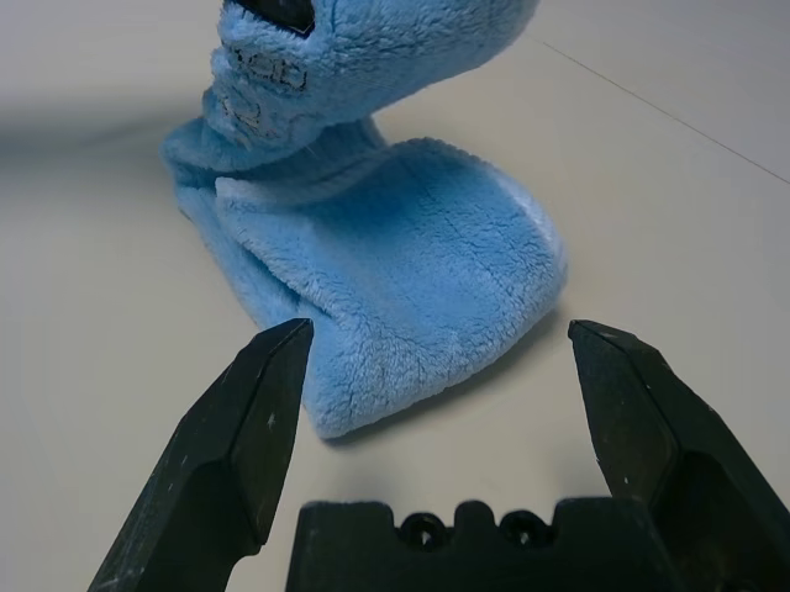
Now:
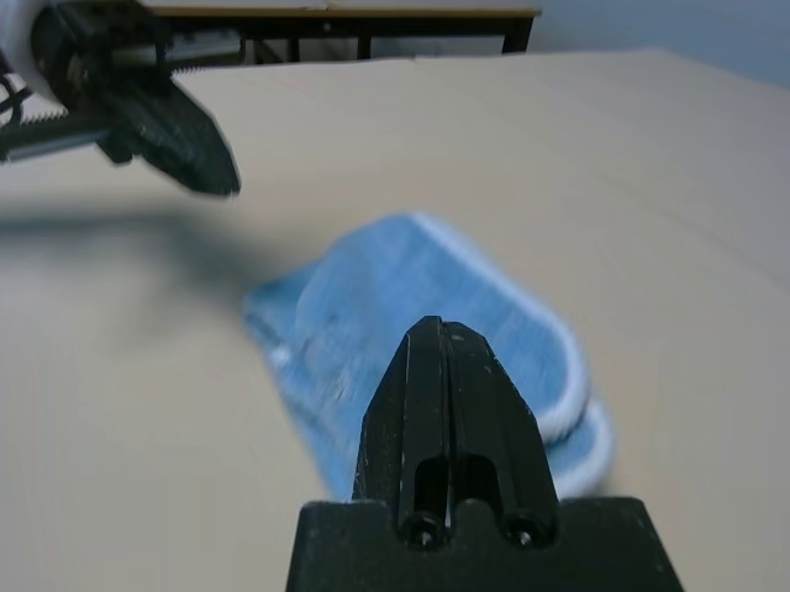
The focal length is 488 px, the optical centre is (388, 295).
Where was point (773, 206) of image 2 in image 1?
[731, 90]
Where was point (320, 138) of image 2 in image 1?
hidden
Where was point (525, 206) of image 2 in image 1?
[482, 90]
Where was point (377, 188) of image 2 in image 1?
hidden
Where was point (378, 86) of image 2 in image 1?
out of view
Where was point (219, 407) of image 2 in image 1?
[157, 301]
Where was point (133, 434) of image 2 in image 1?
[63, 333]
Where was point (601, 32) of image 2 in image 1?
out of view
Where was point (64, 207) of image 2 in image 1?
out of view
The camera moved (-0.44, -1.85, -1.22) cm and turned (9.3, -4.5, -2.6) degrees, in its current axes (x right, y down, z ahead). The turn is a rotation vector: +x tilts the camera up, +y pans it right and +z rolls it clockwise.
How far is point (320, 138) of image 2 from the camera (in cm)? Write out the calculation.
Same point in image 1: hidden, so can't triangulate
Depth by eye ≈ 44.3 cm
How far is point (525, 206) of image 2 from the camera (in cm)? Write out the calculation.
Same point in image 1: (482, 90)
Lens distortion: small
With the camera's turn undone = (482, 90) rotated by (-9.3, 4.5, 2.6) degrees = (524, 180)
Shift in y = 180 − 206 = -26 px
Pixels from centre = 180 − 295 = -115 px
Depth = (focal length × move down − pixels from centre × move ahead) / shift = (488 × (-1.85) − (-115) × (-1.22)) / (-26) = (-902.8 − 140.3) / (-26) = -1043.1 / (-26) = 40.1 cm
